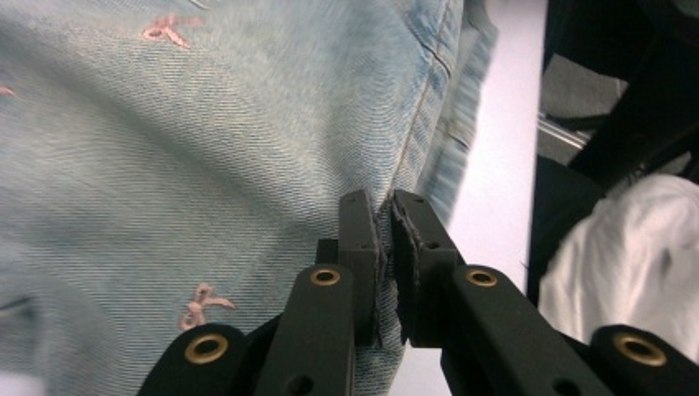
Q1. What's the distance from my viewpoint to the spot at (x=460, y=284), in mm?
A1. Roughly 69 millimetres

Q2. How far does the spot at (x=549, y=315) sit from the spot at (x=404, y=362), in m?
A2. Roughly 0.129 metres

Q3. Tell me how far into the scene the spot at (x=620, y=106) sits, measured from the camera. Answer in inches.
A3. Roughly 12.7 inches

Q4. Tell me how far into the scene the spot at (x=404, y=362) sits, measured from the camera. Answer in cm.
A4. Roughly 14.4 centimetres

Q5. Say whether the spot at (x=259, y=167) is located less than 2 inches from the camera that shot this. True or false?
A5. False

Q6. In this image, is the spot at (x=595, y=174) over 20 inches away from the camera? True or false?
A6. False

